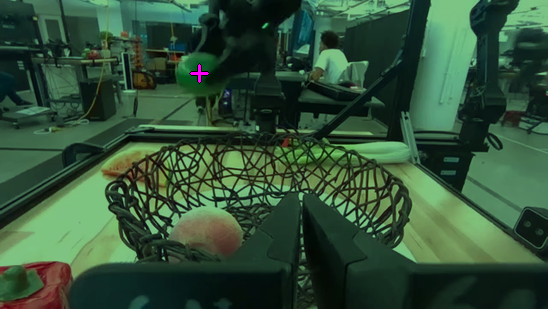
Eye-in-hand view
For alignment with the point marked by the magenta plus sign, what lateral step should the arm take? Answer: Around 0.126 metres left.
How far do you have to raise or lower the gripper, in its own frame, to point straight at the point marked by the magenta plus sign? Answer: A correction of 0.032 metres up.
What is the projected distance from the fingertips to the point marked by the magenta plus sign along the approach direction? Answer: Roughly 0.329 metres ahead of the tips.
